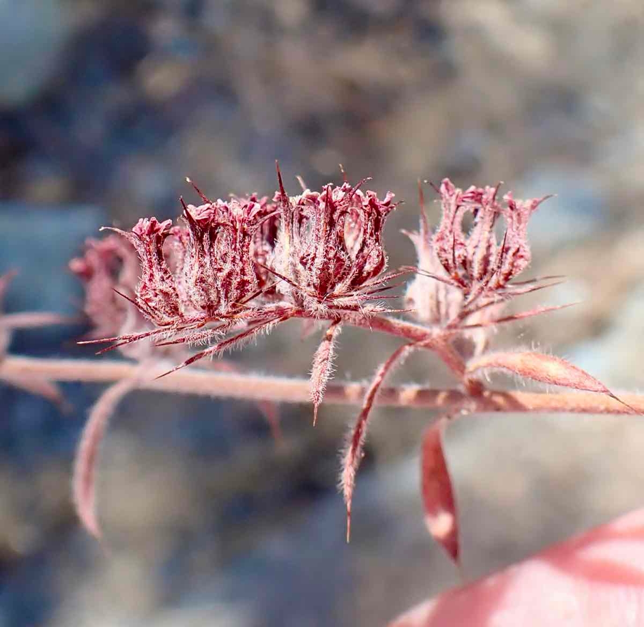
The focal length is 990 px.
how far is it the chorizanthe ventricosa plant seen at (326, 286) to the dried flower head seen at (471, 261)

Close to 7 millimetres.

